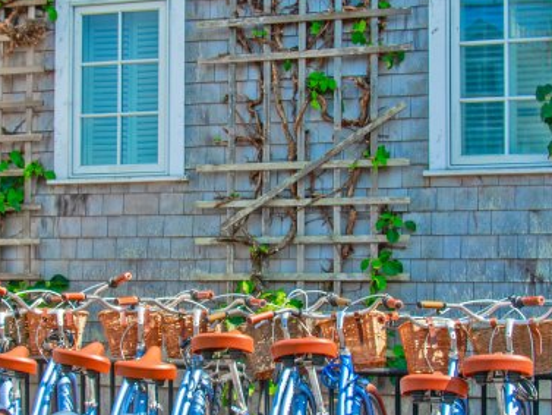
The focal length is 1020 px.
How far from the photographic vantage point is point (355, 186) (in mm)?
7050

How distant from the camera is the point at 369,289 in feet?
22.8

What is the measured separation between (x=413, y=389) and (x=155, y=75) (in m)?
4.19

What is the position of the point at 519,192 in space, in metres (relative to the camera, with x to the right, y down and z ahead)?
(1.61, -0.10, 6.73)

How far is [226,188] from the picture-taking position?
7.31 meters

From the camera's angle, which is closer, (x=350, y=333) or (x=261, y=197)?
(x=350, y=333)

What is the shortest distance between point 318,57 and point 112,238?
1.99m

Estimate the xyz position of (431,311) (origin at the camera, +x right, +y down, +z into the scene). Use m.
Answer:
(1.03, 0.69, 6.71)

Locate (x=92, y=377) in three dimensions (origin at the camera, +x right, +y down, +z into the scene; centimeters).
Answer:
(-90, 84, 507)

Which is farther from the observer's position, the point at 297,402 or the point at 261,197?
the point at 261,197

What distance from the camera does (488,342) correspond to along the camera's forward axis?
4587mm

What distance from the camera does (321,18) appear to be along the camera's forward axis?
7185 millimetres

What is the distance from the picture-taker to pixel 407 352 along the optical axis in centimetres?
461

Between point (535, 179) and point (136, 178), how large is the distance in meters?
2.83

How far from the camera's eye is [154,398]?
4.74 metres

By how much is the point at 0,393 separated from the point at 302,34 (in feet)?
11.0

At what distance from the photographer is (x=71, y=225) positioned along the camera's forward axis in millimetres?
7656

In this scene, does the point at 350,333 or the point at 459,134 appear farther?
the point at 459,134

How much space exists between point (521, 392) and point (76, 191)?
4.30 m

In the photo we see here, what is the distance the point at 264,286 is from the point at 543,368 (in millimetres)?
2956

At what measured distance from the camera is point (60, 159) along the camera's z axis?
25.2 feet
